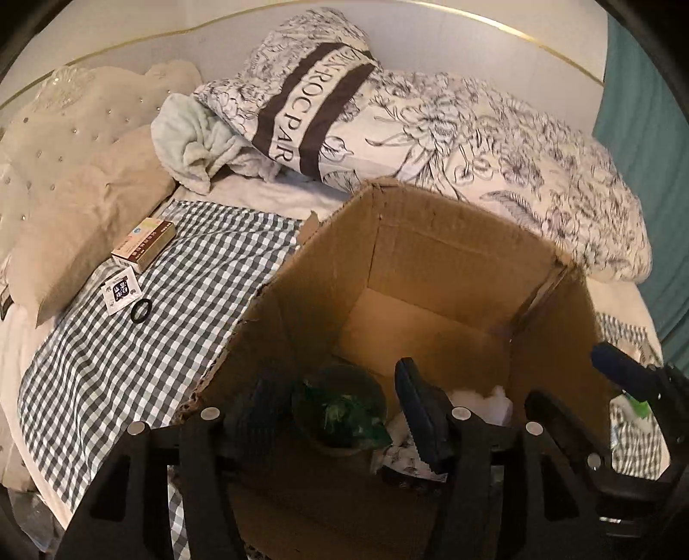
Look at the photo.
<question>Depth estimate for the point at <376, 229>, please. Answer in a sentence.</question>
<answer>From the lens, the point at <376, 229> is about 26.3 centimetres away.</answer>
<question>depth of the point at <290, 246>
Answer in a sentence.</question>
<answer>The point at <290, 246> lies at roughly 37.8 centimetres from the camera.</answer>
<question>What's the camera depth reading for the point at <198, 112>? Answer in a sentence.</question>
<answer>Seen from the camera, the point at <198, 112> lies at a depth of 44.3 centimetres.</answer>
